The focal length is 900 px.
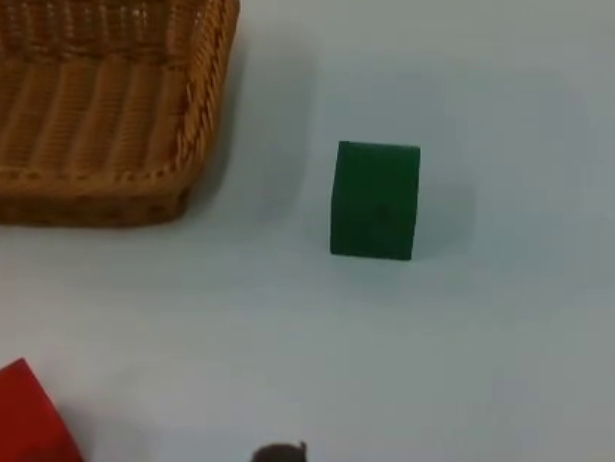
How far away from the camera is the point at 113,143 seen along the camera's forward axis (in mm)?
589

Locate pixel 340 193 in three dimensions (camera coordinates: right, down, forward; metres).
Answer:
(0.019, -0.021, 0.506)

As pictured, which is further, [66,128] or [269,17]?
[269,17]

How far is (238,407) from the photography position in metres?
0.475

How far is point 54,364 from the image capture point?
0.496 meters

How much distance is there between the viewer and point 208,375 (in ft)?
1.601

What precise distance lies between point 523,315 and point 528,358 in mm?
29

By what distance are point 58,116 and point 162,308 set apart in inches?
6.67

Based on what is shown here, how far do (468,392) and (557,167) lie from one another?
18.2cm

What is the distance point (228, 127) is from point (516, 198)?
197 millimetres

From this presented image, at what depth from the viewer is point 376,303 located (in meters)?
0.515

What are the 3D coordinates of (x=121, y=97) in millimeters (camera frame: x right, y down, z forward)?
(-124, -89, 617)

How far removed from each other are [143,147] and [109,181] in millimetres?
93

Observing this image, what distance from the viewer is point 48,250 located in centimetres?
54.8

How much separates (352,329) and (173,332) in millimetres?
100

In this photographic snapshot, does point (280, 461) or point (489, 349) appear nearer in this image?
point (280, 461)

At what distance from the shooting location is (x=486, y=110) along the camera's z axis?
0.617 metres

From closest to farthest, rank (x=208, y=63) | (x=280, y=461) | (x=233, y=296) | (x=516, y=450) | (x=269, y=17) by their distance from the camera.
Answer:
1. (x=280, y=461)
2. (x=516, y=450)
3. (x=233, y=296)
4. (x=208, y=63)
5. (x=269, y=17)

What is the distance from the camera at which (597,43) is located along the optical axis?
659 millimetres

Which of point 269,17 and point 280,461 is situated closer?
point 280,461

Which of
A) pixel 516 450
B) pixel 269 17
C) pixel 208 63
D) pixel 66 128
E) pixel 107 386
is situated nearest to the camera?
pixel 516 450

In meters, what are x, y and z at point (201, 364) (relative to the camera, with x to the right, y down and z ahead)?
(-0.058, 0.073, 0.492)

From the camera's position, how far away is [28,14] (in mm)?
630
